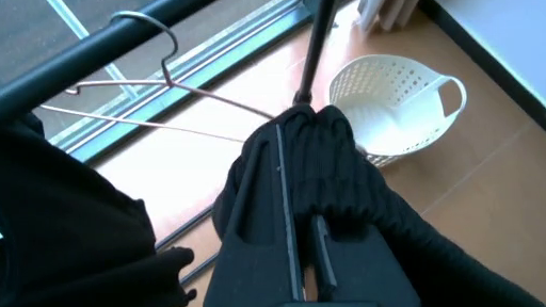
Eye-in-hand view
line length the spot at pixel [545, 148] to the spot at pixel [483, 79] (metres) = 0.4
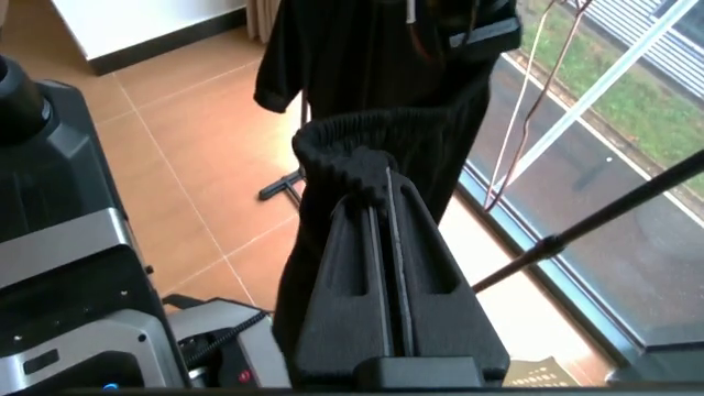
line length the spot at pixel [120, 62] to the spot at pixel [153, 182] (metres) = 0.7
